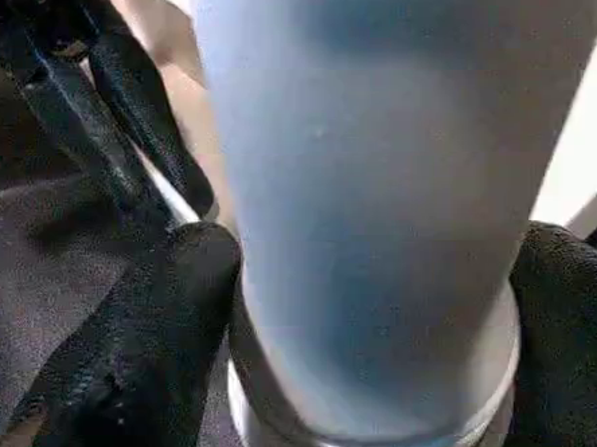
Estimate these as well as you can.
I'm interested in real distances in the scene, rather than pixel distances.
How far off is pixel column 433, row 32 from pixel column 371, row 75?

0.7 cm

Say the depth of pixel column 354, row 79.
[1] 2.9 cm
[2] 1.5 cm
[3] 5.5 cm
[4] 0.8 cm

[3] 5.5 cm

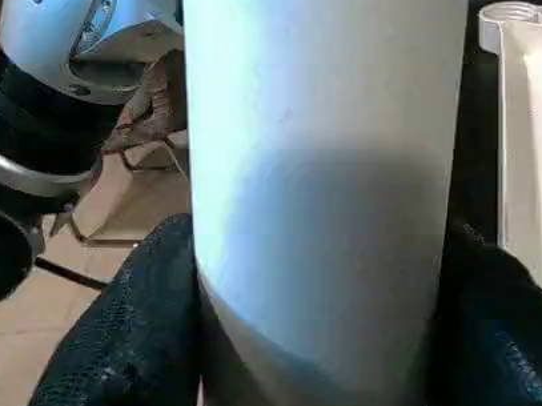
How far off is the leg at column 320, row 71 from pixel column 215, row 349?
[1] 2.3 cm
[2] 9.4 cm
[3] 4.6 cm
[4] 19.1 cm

[3] 4.6 cm

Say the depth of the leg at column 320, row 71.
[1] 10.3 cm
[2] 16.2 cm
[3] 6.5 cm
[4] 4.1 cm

[3] 6.5 cm

